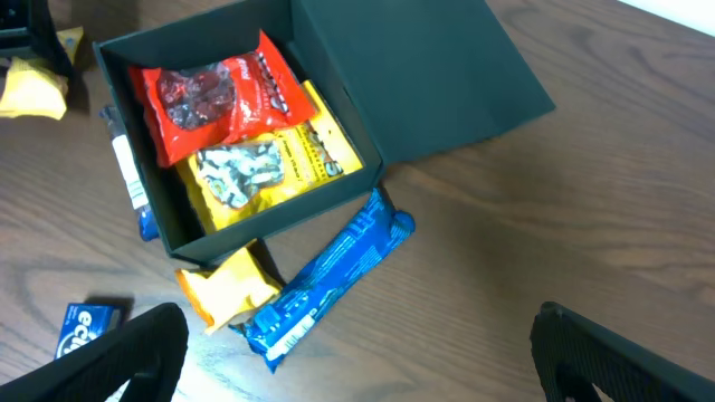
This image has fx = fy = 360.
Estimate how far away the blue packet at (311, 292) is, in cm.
30.7
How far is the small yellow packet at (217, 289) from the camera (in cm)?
30.5
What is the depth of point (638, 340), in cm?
35.7
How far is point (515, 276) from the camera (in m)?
0.362
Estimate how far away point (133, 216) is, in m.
0.345
